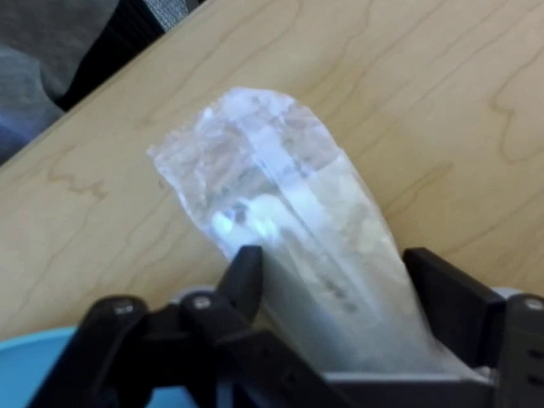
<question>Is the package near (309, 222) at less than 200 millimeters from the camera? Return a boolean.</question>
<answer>True</answer>
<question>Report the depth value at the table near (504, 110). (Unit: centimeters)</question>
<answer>It's about 18 centimeters away.</answer>
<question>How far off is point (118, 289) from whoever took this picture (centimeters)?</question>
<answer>Approximately 17 centimeters.</answer>
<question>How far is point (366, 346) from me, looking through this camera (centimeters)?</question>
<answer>15 centimeters.</answer>
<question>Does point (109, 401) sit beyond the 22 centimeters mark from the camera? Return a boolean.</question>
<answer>False</answer>
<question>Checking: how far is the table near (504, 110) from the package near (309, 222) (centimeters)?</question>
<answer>9 centimeters</answer>
